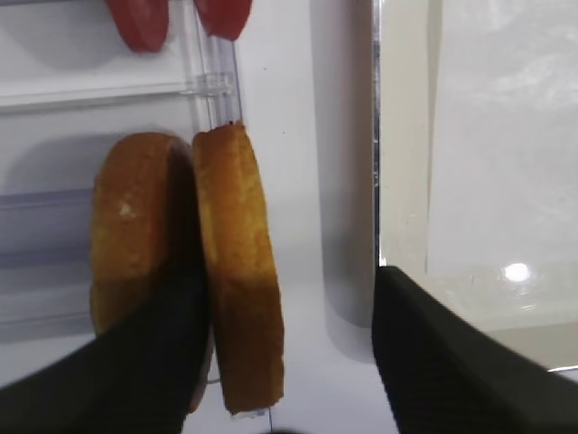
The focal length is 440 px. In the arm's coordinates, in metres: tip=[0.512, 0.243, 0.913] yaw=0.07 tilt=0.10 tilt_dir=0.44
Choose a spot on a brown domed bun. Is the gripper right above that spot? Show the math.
Brown domed bun: at (246, 297)
Spot straight below the gripper: (271, 187)
Gap right in the picture: about -0.014 m
Gap up in the picture: about 0.004 m
Picture right, in the arm's axes = (cos(yaw), sin(yaw)) = (cos(0.07), sin(0.07)) = (0.998, 0.070)
Picture up, in the arm's axes = (-sin(yaw), cos(yaw)) = (-0.070, 0.998)
Move = gap right * picture right + gap up * picture up = -0.014 * (0.998, 0.070) + 0.004 * (-0.070, 0.998) = (-0.014, 0.003) m
Goal = tip + move = (0.512, 0.243) + (-0.014, 0.003) = (0.498, 0.246) m
Length of the move = sqrt((-0.014)^2 + 0.003^2) = 0.014 m
Lined up (within 0.02 m)? 0.014 < 0.02, so yes
